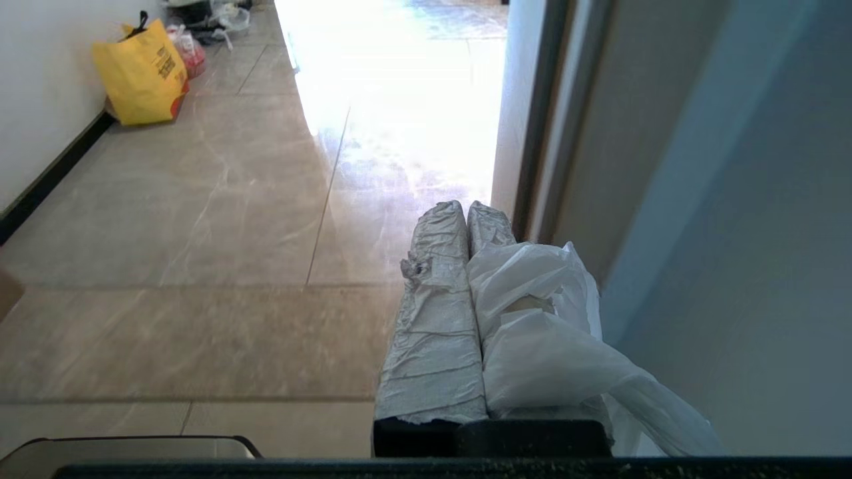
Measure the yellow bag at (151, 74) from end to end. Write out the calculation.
Physical size ≈ 25.4 cm
Edges: (106, 92), (182, 62)
Size in pixels = sqrt((182 - 106)^2 + (92 - 62)^2) = 82 px
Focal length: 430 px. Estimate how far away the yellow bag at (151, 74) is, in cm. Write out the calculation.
Distance = focal length * physical size / size in pixels = 430 * 25.4 / 82 = 133.2 cm
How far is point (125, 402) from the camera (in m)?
0.766
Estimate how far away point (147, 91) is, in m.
1.298
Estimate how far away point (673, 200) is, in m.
0.412
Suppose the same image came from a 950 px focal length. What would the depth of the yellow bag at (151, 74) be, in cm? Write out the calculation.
Distance = focal length * physical size / size in pixels = 950 * 25.4 / 82 = 294.3 cm
